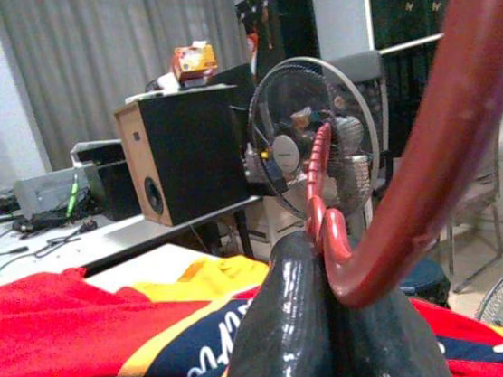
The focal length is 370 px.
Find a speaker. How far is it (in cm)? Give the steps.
Pixel: (154, 132)
Opposite edges: (173, 94), (196, 217)
Apparent size = √((196 - 173)² + (217 - 94)²) = 125 px
Physical size ≈ 34.4 cm
Depth = focal length × physical size / apparent size = 370 × 34.4 / 125 = 101.8 cm
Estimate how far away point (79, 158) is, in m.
1.27
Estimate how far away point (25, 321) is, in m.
0.36
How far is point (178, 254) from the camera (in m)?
0.79
